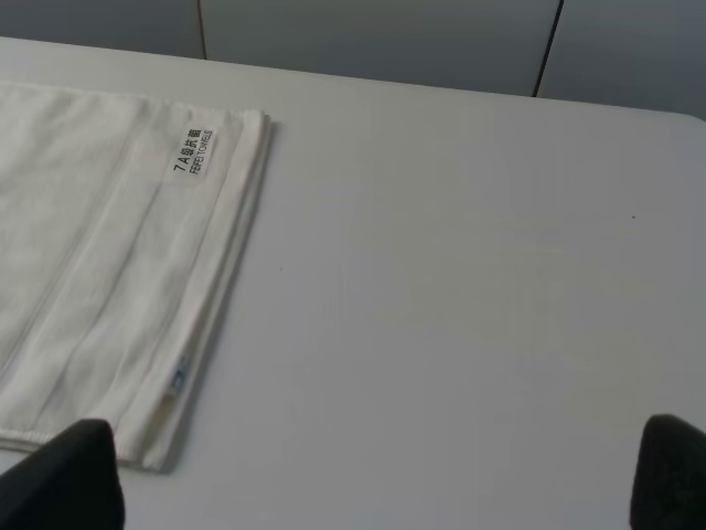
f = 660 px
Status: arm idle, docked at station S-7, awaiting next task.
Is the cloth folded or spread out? The cloth is folded.
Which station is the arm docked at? The arm is docked at station S-7.
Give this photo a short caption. Folded white towel on a pale table
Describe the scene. A folded white towel with a printed label lies at the left of a smooth, pale tabletop. The rest of the surface is mostly empty, with grey panels behind it. Two dark gripper fingers show at the lower corners.
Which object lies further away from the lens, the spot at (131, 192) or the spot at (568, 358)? the spot at (131, 192)
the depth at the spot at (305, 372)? approximately 17.0 inches
